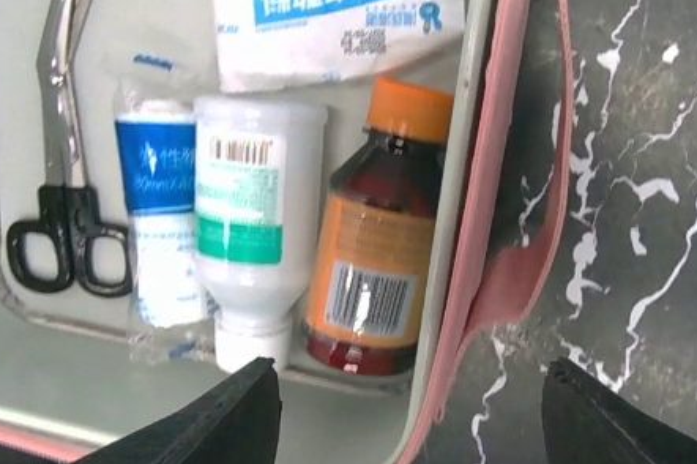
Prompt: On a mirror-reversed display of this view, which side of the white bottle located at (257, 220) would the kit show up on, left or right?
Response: Left

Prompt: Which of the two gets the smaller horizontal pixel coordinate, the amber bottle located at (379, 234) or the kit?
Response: The amber bottle

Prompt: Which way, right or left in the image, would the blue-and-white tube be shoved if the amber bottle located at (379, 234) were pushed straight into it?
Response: Left

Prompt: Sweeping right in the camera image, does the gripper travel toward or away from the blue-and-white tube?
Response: Away from

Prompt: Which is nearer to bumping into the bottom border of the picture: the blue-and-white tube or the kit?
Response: The kit

